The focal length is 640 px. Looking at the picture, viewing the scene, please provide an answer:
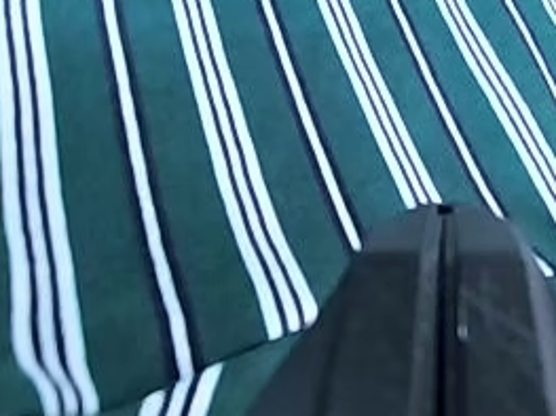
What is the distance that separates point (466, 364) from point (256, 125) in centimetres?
11.3

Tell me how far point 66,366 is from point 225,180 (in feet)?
0.17

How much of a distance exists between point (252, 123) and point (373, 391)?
0.11 m

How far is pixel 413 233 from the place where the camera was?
0.08 metres

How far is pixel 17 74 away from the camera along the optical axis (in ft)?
0.53

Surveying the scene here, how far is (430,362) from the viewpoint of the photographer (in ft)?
0.21

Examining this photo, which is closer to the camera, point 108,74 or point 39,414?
point 39,414

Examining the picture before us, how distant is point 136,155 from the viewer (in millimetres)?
157

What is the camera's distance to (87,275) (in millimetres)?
140

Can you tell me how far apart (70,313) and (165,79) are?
0.211 ft

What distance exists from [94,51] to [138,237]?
0.05m

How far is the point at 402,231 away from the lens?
0.08 m

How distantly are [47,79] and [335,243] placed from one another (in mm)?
79

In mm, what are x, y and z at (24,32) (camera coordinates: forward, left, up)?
(169, 61, 44)

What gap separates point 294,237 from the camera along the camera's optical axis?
0.15m

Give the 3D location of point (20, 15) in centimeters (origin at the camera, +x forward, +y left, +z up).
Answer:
(17.2, 6.4, 4.9)

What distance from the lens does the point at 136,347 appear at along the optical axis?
13.4 cm

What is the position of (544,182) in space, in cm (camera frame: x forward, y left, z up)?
(17.1, -7.5, 0.7)

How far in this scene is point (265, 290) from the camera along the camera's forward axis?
0.14 m
